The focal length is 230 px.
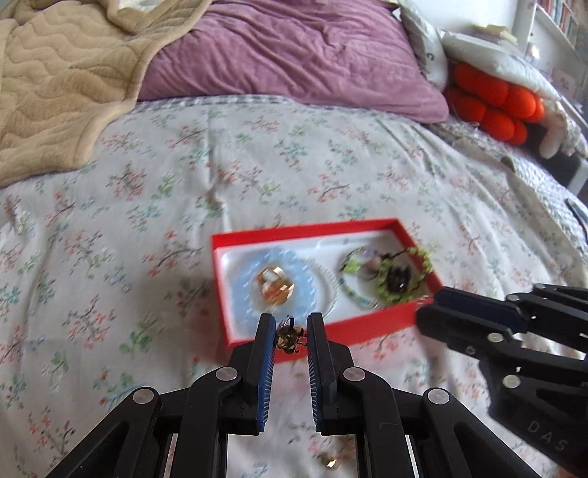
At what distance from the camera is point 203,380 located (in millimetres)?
74

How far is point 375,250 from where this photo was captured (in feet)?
0.812

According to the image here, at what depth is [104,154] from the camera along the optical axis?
0.310 metres

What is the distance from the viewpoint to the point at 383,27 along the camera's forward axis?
0.560 m

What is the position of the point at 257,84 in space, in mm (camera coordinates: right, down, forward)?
(-81, -351, 504)

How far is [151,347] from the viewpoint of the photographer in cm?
18.2

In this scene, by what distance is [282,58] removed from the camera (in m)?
0.501

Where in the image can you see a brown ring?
[290, 339]

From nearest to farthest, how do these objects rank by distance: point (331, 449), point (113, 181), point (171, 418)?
point (171, 418) → point (331, 449) → point (113, 181)

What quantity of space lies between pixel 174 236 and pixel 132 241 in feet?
0.157

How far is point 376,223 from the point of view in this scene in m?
0.253

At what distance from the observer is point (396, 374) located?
0.200 m

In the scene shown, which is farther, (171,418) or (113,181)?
(113,181)

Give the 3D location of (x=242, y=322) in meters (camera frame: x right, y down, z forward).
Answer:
(-0.036, 0.052, 0.178)

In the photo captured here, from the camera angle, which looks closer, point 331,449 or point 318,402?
point 318,402

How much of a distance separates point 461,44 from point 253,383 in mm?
1029

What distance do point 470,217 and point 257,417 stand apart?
1.407ft

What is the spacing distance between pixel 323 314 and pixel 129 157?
0.327 metres
